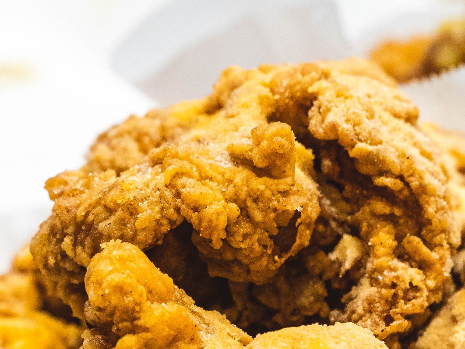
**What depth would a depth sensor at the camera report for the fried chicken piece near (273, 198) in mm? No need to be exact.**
296 millimeters

